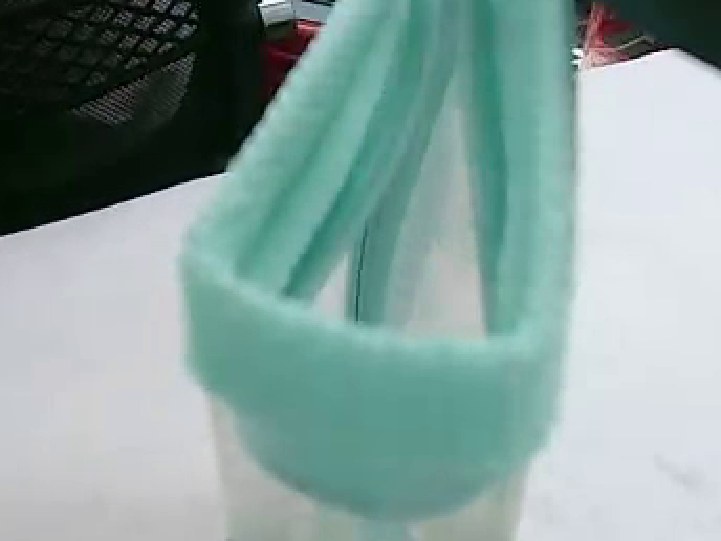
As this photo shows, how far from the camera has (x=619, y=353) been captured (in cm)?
31.6

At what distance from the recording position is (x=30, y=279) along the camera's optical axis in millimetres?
371

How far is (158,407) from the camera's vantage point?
0.318 m

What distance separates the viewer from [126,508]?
11.38 inches

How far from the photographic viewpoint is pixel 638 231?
0.359 m

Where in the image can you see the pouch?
[374, 376]

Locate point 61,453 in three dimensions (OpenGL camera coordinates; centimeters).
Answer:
(-9.8, -6.0, -30.7)

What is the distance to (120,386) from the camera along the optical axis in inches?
12.85

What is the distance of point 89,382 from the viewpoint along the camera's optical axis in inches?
12.94

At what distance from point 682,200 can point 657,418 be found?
0.357 ft

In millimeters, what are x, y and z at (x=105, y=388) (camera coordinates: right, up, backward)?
(-89, -41, -326)

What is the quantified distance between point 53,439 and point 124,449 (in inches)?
1.03

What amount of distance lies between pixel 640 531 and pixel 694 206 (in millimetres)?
148

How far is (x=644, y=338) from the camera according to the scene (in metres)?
0.320
